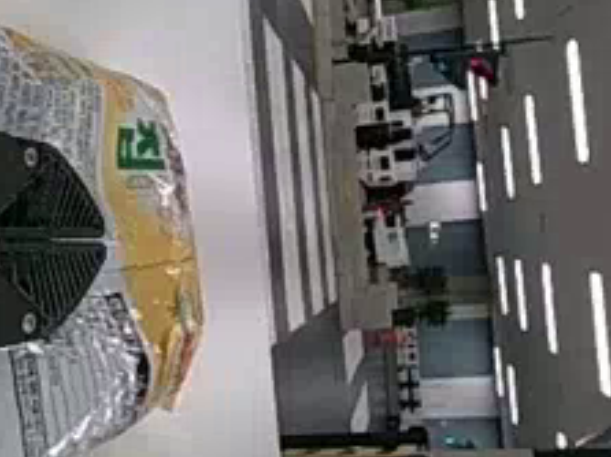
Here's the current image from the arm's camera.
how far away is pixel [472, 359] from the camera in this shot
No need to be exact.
approximately 1408 cm

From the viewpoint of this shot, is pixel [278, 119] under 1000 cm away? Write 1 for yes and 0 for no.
1

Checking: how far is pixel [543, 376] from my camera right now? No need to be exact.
approximately 898 cm

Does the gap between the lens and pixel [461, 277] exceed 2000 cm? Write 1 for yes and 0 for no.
0

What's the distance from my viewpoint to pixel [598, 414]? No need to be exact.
approximately 635 cm

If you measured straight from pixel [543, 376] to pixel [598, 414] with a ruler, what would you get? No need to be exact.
approximately 268 cm

